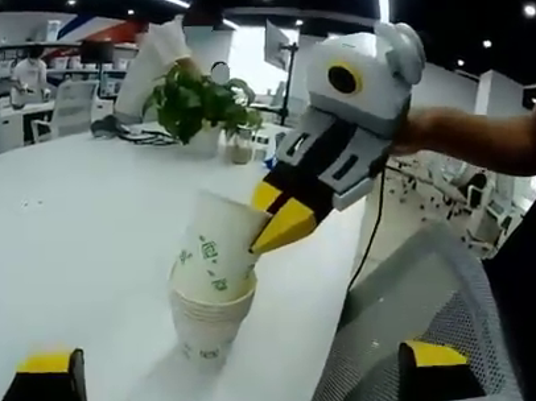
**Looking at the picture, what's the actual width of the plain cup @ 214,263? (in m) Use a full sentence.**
The plain cup @ 214,263 is approximately 0.056 metres in width.

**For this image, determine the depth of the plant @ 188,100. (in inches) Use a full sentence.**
Along the camera's viewing axis, the plant @ 188,100 is 30.4 inches out.

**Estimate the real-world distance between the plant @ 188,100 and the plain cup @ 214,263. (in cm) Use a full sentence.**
The distance from the plant @ 188,100 to the plain cup @ 214,263 is 70.6 centimetres.

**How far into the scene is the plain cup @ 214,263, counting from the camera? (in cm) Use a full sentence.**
The plain cup @ 214,263 appears at a camera distance of 19.7 centimetres.

